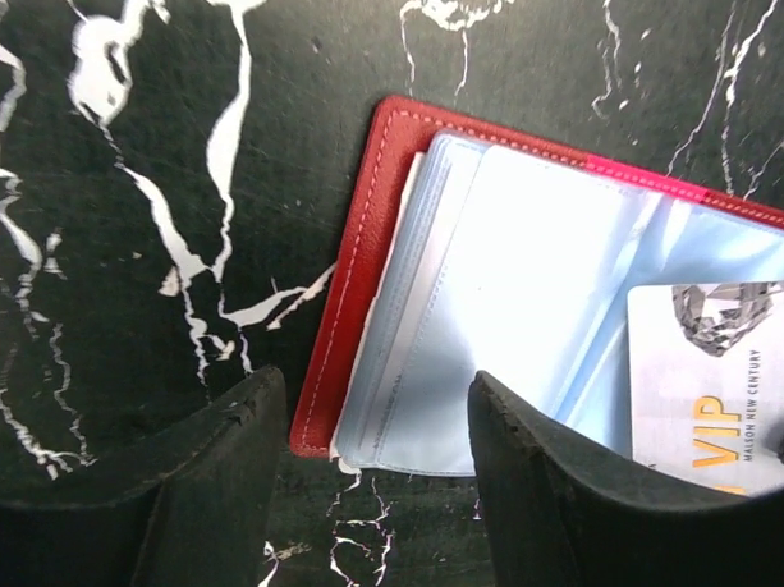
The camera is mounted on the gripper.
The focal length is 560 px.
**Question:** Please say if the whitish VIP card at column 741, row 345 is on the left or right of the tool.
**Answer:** right

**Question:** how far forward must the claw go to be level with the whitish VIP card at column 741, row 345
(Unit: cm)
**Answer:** approximately 0.9 cm

